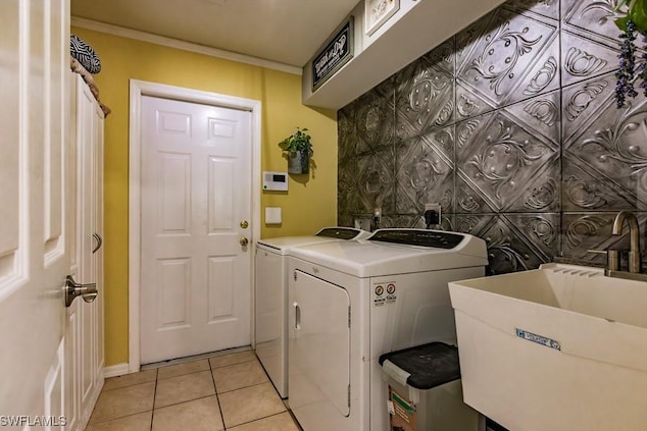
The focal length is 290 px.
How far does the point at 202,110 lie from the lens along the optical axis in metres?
2.42

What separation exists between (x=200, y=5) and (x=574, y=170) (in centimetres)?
225

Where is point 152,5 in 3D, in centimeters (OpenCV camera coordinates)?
(-111, -136, 190)

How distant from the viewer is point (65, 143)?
0.69m

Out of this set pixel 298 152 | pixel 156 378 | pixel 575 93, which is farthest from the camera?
pixel 298 152

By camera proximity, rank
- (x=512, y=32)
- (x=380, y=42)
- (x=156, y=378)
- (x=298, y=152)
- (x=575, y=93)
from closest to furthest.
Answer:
(x=575, y=93) → (x=512, y=32) → (x=380, y=42) → (x=156, y=378) → (x=298, y=152)

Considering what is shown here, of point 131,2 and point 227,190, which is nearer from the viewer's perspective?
point 131,2

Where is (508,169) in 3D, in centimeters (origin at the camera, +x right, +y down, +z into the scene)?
(88, -22, 140)

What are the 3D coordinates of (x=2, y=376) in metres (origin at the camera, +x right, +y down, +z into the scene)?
(-0.39, 0.20, 0.36)

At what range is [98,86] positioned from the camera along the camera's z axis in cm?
209

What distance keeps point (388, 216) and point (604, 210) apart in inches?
49.9

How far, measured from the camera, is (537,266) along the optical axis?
1300 millimetres

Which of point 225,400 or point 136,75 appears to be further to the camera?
point 136,75

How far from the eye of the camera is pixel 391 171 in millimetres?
2194

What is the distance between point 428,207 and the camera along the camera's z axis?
1.86 meters

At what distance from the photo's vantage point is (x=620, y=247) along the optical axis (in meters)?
1.05

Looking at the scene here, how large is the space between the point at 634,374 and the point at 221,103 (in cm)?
267

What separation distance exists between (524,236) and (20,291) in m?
1.63

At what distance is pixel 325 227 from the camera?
2.82 metres

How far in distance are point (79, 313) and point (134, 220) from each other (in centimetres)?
87

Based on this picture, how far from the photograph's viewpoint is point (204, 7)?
6.26 ft

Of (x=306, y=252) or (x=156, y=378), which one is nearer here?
(x=306, y=252)

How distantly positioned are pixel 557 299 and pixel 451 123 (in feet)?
3.40
